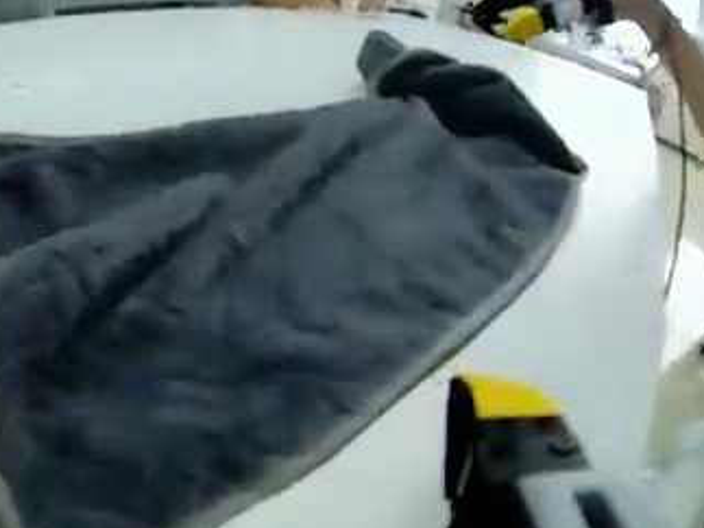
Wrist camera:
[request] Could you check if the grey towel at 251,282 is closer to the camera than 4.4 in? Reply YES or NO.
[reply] NO
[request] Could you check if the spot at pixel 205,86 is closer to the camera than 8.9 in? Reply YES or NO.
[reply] NO
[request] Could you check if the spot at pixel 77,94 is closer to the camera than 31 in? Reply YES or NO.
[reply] YES
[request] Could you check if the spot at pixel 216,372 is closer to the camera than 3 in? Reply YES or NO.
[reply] NO
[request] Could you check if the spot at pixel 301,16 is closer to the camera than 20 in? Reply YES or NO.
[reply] NO
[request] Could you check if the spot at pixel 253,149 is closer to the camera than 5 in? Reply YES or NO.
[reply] NO
